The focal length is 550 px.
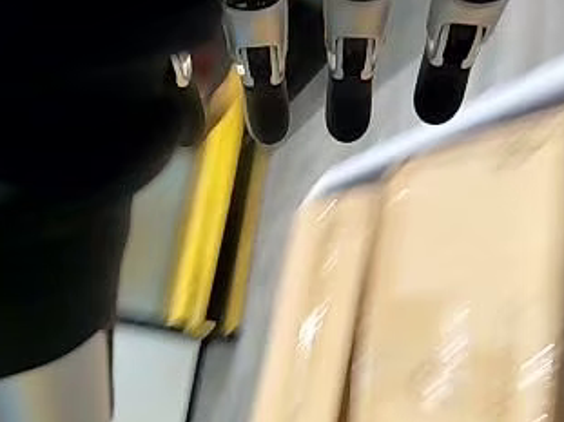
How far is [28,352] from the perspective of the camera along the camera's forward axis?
0.069m

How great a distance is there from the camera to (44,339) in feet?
0.226

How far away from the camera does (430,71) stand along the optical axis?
14.4 centimetres

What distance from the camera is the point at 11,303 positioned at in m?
0.063

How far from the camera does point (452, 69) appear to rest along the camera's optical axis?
0.140 meters

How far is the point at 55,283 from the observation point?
6.4cm

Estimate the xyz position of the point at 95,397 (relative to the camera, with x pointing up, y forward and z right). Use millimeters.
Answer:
(-28, 84, -28)

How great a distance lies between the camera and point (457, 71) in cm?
14.1

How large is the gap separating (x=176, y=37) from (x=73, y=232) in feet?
0.080

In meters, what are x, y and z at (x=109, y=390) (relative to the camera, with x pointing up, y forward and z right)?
(-0.029, 0.091, -0.028)

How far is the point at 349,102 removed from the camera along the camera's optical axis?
0.524 feet

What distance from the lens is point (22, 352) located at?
6.8 cm

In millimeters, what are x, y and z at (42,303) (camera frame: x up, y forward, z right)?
(-11, 65, -28)
